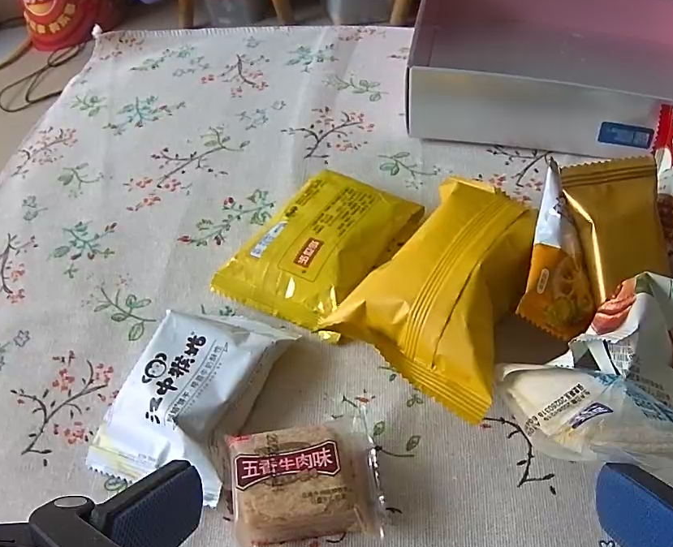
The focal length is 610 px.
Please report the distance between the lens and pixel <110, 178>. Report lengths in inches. Somewhere near 13.7 in.
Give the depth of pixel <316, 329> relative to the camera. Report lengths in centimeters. I'd estimate 25.1 cm.
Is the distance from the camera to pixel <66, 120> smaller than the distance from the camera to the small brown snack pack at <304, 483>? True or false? False
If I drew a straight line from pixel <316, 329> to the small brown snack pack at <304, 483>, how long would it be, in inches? Roughly 3.0 in.
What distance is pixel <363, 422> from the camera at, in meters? It's 0.226 m away.
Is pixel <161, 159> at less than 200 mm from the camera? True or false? False
